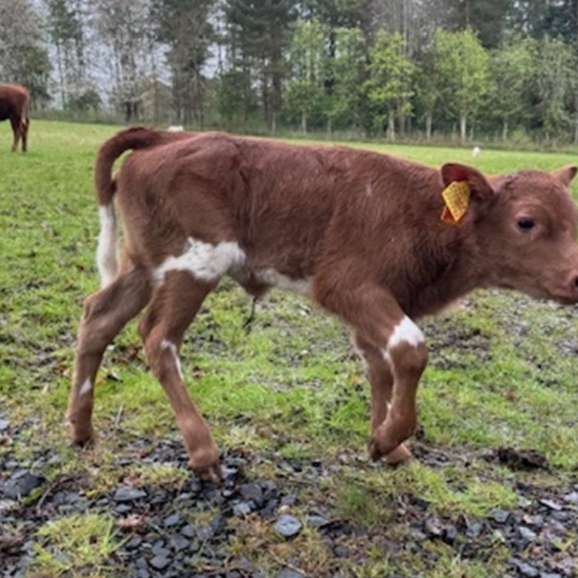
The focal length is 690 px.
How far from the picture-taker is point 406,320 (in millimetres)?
3864

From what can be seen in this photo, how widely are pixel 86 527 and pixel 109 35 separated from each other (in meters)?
56.3

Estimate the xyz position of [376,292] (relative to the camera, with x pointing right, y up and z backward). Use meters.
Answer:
(0.50, -0.02, -3.94)

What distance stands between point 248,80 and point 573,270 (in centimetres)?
5569

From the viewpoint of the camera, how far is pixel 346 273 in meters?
4.01

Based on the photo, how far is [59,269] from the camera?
8.98m

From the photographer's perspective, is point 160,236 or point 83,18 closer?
point 160,236

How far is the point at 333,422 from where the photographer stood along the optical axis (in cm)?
501

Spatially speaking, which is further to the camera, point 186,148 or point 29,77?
point 29,77

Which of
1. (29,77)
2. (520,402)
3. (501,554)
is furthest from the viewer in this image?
(29,77)

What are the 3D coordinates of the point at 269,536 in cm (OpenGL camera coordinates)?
(-10, -130, -359)

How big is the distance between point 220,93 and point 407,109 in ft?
49.7

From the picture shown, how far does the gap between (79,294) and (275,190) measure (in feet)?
15.0

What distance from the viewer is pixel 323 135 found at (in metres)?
53.1

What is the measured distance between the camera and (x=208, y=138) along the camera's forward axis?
4366 mm

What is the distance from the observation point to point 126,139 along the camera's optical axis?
4.44 m

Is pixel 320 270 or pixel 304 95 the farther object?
pixel 304 95

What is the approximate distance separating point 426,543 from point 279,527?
0.78m

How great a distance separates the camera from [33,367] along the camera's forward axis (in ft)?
19.8

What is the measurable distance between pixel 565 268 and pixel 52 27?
62282mm

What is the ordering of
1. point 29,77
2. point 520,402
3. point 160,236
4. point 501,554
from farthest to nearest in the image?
point 29,77 > point 520,402 > point 160,236 > point 501,554

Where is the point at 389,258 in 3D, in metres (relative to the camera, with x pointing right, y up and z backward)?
(0.58, 0.18, -4.02)

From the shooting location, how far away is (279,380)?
19.0 feet
